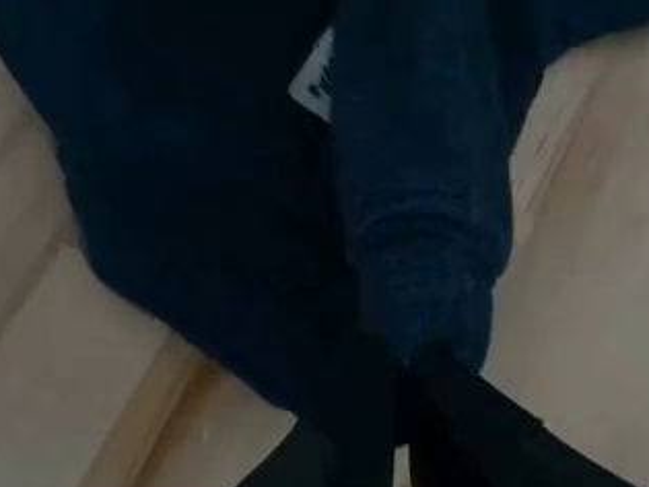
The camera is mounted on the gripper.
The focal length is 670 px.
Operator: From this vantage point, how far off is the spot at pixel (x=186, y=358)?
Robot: 8.3 in
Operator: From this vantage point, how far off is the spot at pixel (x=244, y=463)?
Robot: 8.3 in
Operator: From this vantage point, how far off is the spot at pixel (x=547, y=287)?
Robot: 9.5 in
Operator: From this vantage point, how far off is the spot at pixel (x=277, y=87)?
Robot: 9.0 in
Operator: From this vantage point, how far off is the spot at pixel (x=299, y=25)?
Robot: 9.1 in
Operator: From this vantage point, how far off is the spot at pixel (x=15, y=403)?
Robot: 7.9 in
